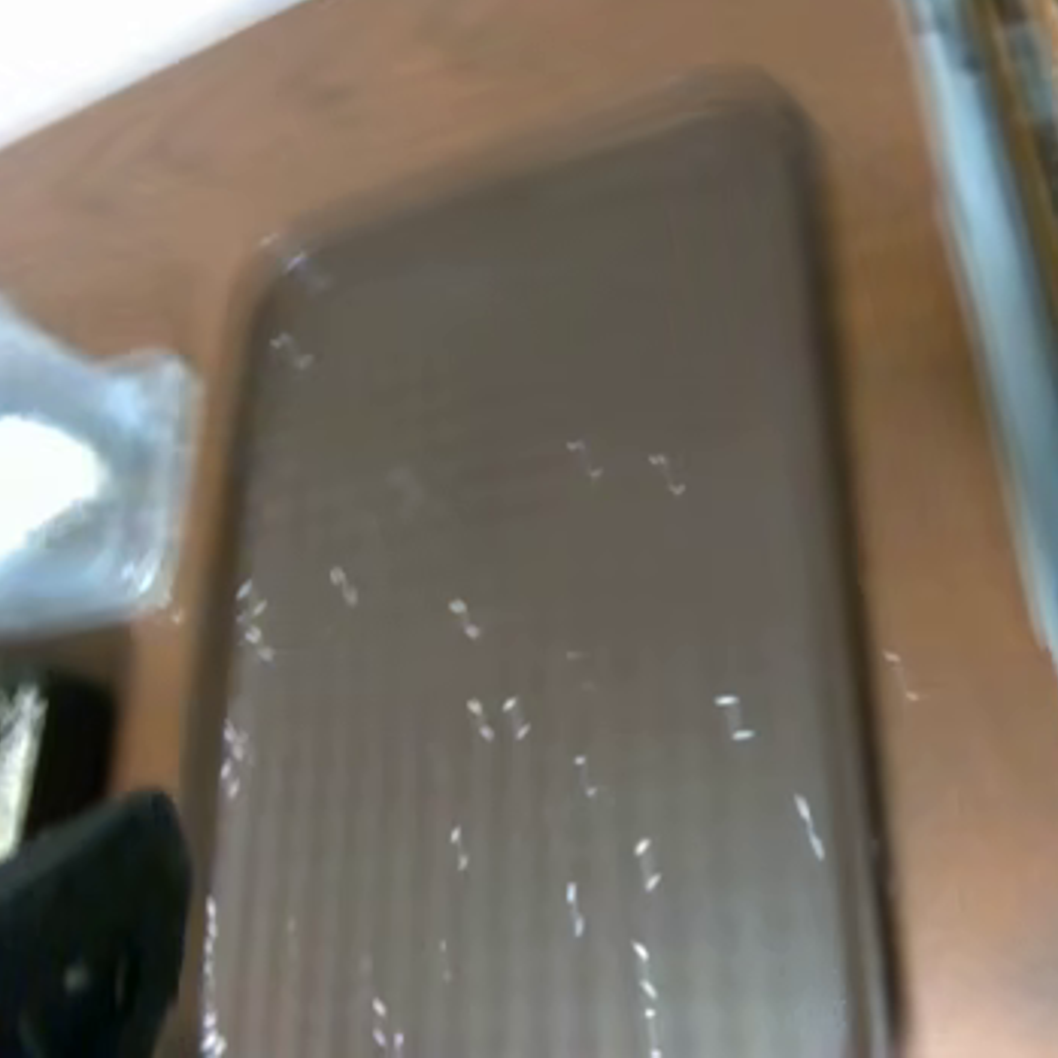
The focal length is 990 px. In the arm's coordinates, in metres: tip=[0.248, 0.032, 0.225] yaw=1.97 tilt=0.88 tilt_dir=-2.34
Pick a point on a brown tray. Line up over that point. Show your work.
Brown tray: at (547, 844)
Where the gripper would land: (993, 876)
Error right in the image ≈ -0.154 m
Error up in the image ≈ 0.011 m
Image right, in the arm's axes = (cos(yaw), sin(yaw)) = (cos(1.97), sin(1.97)) = (-0.389, 0.921)
Image up, in the arm's axes = (-sin(yaw), cos(yaw)) = (-0.921, -0.389)
Move = error right · image right + error up · image up = -0.154 · (-0.389, 0.921) + 0.011 · (-0.921, -0.389) = (0.050, -0.146) m
Target = tip + move = (0.248, 0.032) + (0.050, -0.146) = (0.298, -0.114) m
Distance to move = √(0.050² + (-0.146)²) = 0.154 m
Lined up before moving (within 0.02 m)? 0.154 ≥ 0.02, so no
